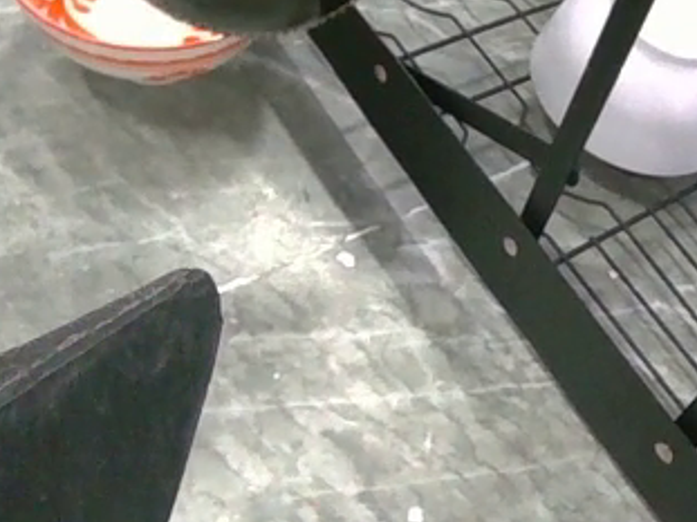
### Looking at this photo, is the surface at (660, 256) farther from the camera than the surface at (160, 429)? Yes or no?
Yes

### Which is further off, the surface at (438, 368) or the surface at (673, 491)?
surface at (438, 368)

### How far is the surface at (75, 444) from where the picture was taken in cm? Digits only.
11.4

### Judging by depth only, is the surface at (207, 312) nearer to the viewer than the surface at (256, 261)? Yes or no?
Yes

